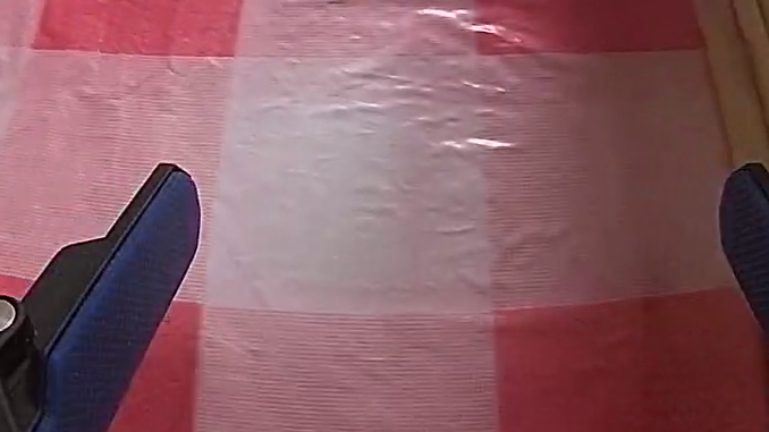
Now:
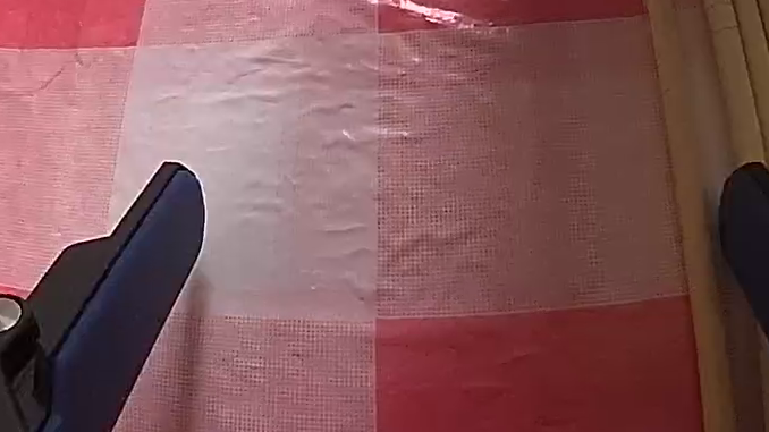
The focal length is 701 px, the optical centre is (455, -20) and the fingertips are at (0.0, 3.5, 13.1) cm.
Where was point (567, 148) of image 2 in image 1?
[651, 160]
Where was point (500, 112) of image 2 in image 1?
[593, 128]
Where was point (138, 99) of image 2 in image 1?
[240, 108]
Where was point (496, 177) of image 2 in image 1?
[592, 184]
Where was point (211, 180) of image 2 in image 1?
[323, 186]
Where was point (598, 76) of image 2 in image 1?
[673, 100]
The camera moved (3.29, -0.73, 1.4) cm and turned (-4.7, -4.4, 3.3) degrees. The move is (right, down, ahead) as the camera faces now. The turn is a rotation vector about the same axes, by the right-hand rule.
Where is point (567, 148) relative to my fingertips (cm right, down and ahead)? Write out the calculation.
Same point in image 1: (651, 160)
Lens distortion: small
With the camera's turn undone = (651, 160) rotated by (4.7, 4.4, -3.3) degrees = (715, 90)
Parallax in x = 715 - 567 = 148 px
Pixels from centre = 715 - 455 = 260 px
Depth = (focal length * move right - pixels from centre * move ahead) / parallax = (701 * 3.29 - 260 * 1.4) / 148 = (2306.29 - 364) / 148 = 1942.29 / 148 = 13.1 cm
Right of the camera ≈ 2.2 cm
Down from the camera ≈ 3.3 cm
From the fingertips = (right, down, depth) - fingertips = (2.2, 3.3, 13.1) - (0.0, 3.5, 13.1) = (2.2, -0.2, 0.0) cm
If I closed now, would that point be between the fingertips? maybe
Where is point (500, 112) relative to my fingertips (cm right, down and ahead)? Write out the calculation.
Same point in image 1: (593, 128)
Lens distortion: small
With the camera's turn undone = (593, 128) rotated by (4.7, 4.4, -3.3) degrees = (654, 61)
Parallax in x = 654 - 500 = 154 px
Pixels from centre = 654 - 455 = 199 px
Depth = (focal length * move right - pixels from centre * move ahead) / parallax = (701 * 3.29 - 199 * 1.4) / 154 = (2306.29 - 278.6) / 154 = 2027.69 / 154 = 13.2 cm
Right of the camera = (x - centre x) * depth / focal length = (500 - 455) * 13.2 / 701 = 0.8 cm
Down from the camera = (y - centre y) * depth / focal length = (112 - (-20)) * 13.2 / 701 = 2.5 cm
From the fingertips = (right, down, depth) - fingertips = (0.8, 2.5, 13.2) - (0.0, 3.5, 13.1) = (0.8, -1.0, 0.1) cm
If I closed now, would that point be between the fingertips? yes
